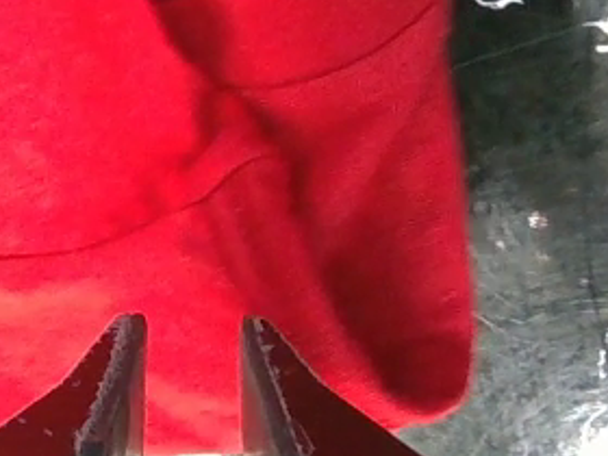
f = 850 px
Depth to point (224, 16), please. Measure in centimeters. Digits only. 14.4
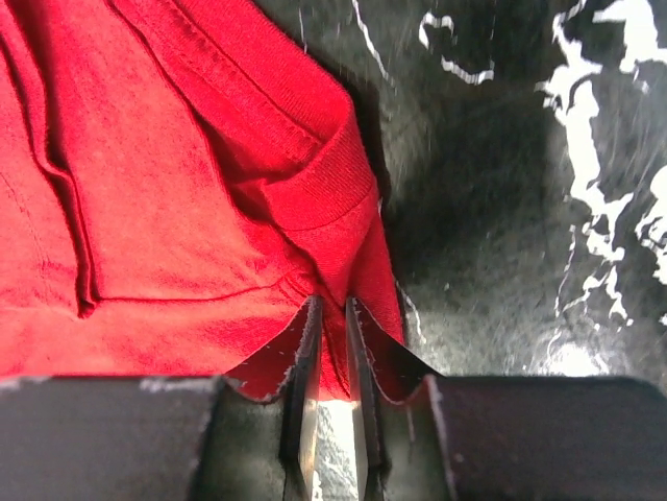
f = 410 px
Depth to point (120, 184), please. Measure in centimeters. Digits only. 15.6
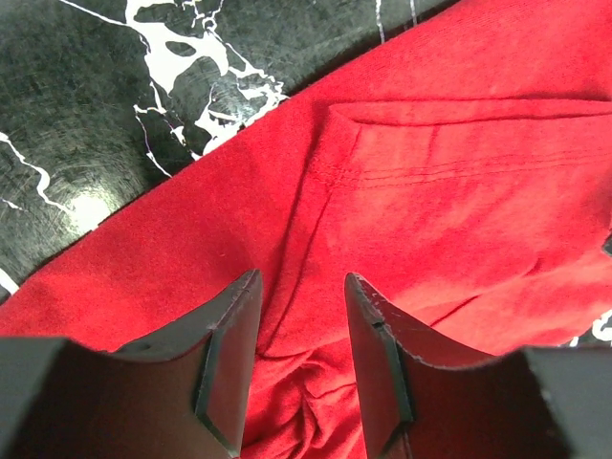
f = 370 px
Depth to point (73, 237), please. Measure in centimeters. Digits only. 13.6
